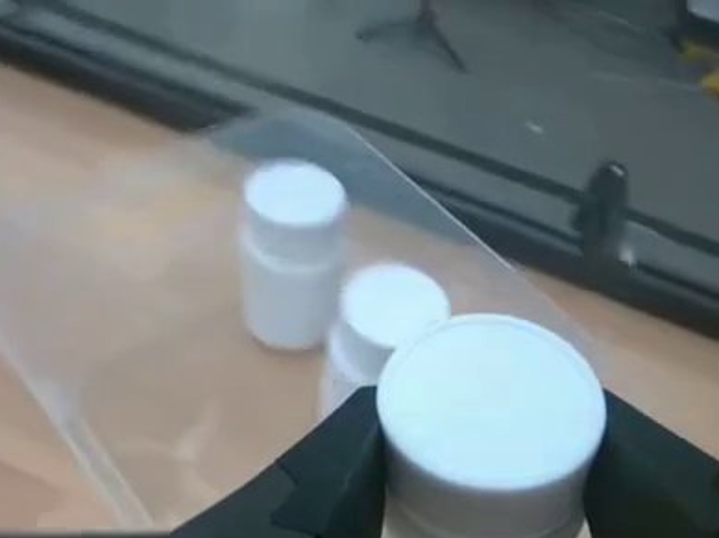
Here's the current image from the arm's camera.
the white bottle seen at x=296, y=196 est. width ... 39 millimeters
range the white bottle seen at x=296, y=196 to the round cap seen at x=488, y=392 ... 145 millimeters
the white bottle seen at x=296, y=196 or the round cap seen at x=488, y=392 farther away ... the white bottle
